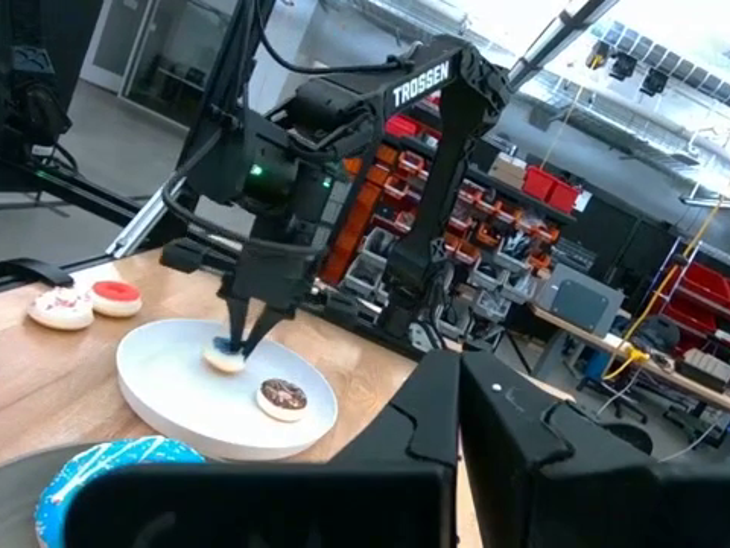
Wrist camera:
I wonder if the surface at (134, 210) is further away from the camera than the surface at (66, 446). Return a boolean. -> true
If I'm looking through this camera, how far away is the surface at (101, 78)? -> about 174.6 inches
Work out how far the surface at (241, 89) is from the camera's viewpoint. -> about 26.4 inches
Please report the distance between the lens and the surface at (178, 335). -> about 19.1 inches
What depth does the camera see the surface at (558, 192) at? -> about 84.8 inches
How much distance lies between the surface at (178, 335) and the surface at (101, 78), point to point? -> about 188.7 inches
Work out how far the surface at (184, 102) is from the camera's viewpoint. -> about 176.0 inches
